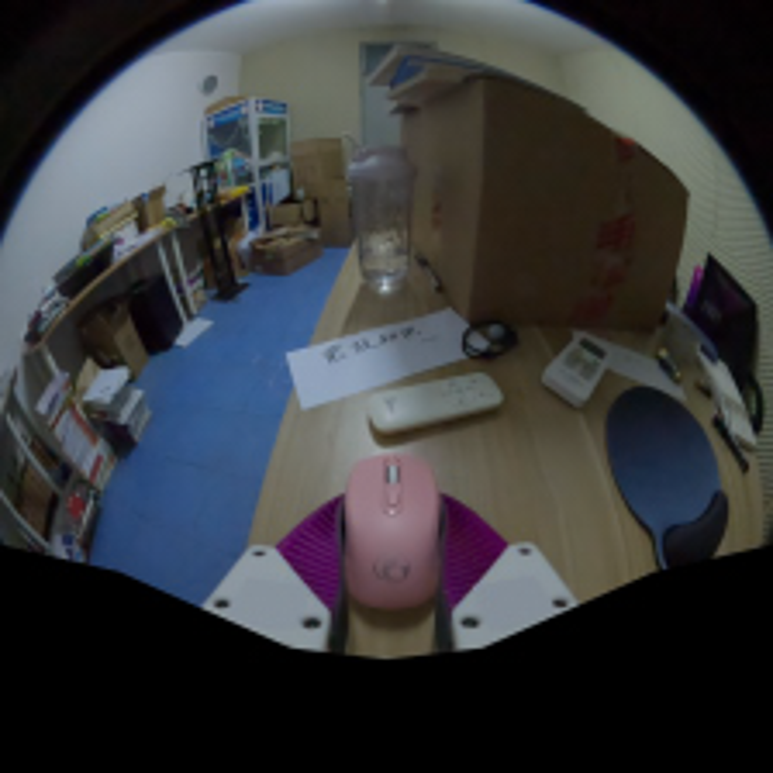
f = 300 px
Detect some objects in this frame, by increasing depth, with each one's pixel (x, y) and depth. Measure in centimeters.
- white power strip: [260, 595], 6.8 cm
- white power strip: [519, 591], 6.8 cm
- white calculator: [578, 370], 27.8 cm
- white paper sheet: [322, 374], 30.4 cm
- clear plastic bottle: [381, 177], 30.6 cm
- large cardboard box: [281, 253], 215.3 cm
- large cardboard box: [315, 163], 224.9 cm
- large cardboard box: [333, 198], 244.9 cm

